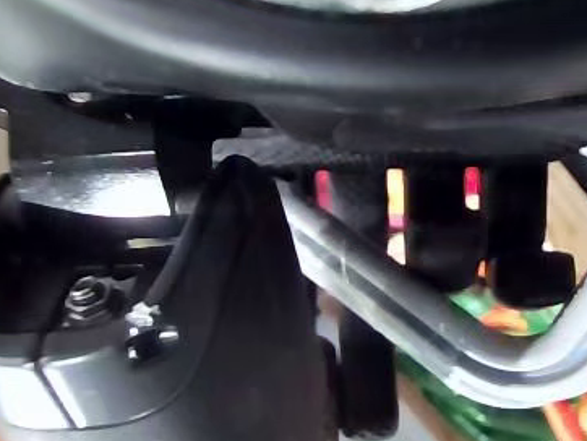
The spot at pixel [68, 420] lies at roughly 2 inches from the camera.
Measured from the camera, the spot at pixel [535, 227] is 5 inches away.
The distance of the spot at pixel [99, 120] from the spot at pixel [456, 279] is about 3 inches.
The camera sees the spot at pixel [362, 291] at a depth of 5 inches.
